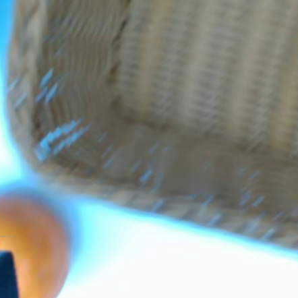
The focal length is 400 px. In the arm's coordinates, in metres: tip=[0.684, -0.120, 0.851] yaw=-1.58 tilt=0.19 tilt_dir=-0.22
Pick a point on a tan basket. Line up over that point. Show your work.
Tan basket: at (210, 121)
Going straight down, the gripper lands at: (160, 208)
Gap right in the image ~ 0.032 m
Gap up in the image ~ 0.031 m
Image right, in the arm's axes = (cos(yaw), sin(yaw)) = (cos(-1.58), sin(-1.58)) = (-0.009, -1.000)
Image up, in the arm's axes = (-sin(yaw), cos(yaw)) = (1.000, -0.009)
Move = gap right * image right + gap up * image up = 0.032 * (-0.009, -1.000) + 0.031 * (1.000, -0.009) = (0.031, -0.032) m
New position = tip + move = (0.684, -0.120) + (0.031, -0.032) = (0.715, -0.152) m
Distance to move = sqrt(0.031**2 + (-0.032)**2) = 0.045 m
Lined up to begin with (within 0.02 m)? 0.045 >= 0.02, so no
